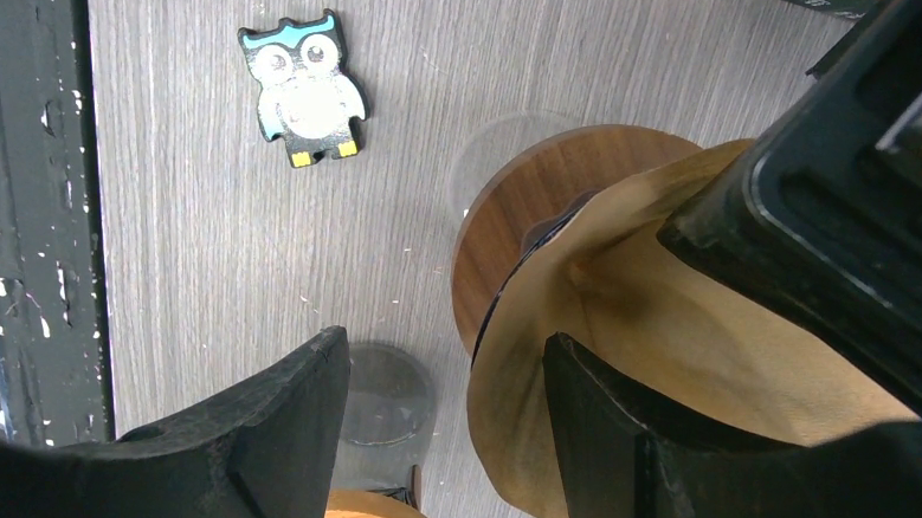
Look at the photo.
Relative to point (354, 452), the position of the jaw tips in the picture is higher.
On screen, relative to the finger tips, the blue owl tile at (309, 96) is higher.
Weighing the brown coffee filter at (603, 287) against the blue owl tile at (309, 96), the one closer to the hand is the brown coffee filter.
